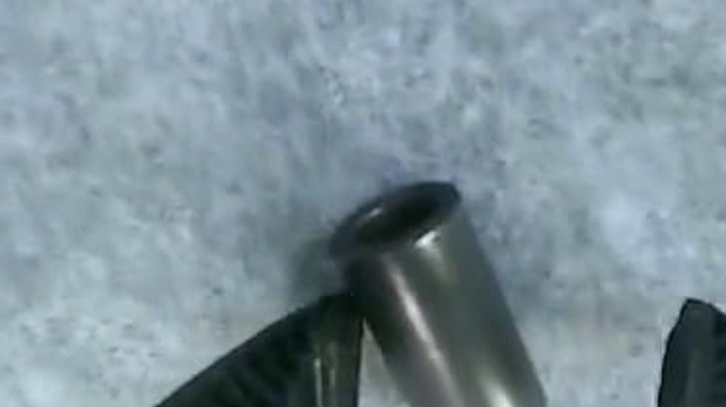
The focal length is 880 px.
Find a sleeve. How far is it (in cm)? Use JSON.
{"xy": [429, 295], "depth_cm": 11.3}
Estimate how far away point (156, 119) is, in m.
0.11
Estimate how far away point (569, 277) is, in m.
0.13
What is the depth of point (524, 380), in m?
0.12
